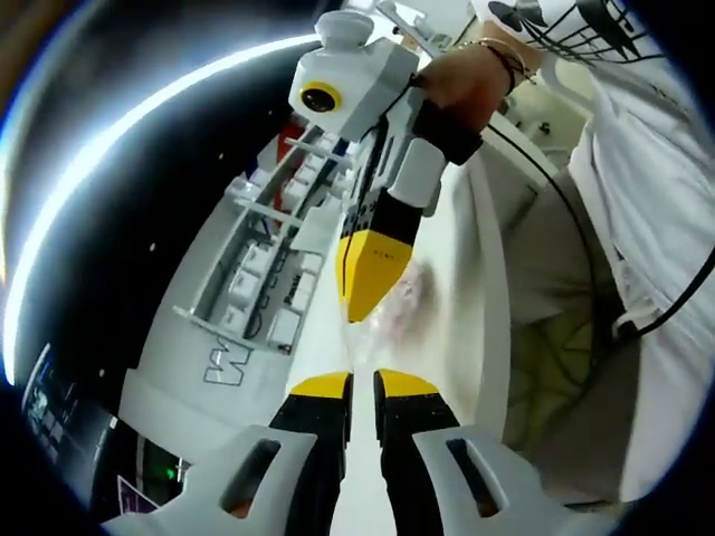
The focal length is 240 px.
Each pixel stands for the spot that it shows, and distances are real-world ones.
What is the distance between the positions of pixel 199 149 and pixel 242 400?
3.229 m

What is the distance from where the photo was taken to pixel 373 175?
0.131 meters

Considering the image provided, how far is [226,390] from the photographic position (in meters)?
2.222

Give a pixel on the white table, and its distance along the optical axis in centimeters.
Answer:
[475,235], 14.0 centimeters

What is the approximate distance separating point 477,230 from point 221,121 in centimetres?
371.6

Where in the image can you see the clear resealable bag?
(416, 300)

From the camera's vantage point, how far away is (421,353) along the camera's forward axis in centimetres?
15.0

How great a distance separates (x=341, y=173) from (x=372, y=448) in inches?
149.64

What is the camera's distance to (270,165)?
3819 mm

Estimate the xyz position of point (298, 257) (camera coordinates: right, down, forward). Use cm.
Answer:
(-91.1, -16.3, 338.3)

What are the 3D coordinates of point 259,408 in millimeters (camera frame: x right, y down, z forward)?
(-1203, 1656, 2268)

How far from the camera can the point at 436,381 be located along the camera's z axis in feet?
0.401

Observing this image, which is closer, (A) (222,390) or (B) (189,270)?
(A) (222,390)

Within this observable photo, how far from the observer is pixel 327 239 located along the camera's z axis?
1634 millimetres

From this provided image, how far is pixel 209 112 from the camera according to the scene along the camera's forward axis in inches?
82.09

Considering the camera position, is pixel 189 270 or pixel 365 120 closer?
pixel 365 120

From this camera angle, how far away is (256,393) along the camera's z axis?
2.347m

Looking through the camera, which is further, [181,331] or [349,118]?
[181,331]

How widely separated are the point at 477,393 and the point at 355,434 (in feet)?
0.497
